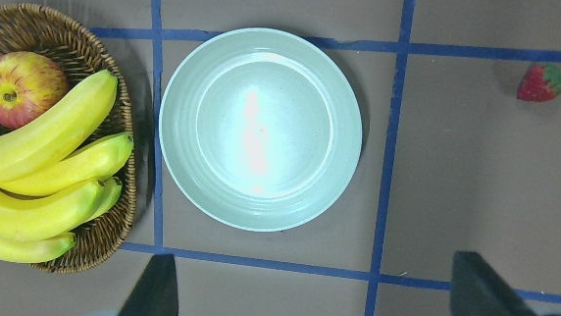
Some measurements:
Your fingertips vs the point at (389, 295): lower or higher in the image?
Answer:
The fingertips are higher in the image.
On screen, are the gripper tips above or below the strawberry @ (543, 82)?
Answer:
In the picture, the gripper tips are below the strawberry @ (543, 82).
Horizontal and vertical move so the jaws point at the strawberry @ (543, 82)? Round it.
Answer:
8 inches to the right and 2 inches up, then it's aligned.
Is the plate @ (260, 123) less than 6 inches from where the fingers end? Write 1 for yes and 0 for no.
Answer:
0
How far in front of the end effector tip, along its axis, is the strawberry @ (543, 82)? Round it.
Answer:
The strawberry @ (543, 82) is 10 inches ahead.
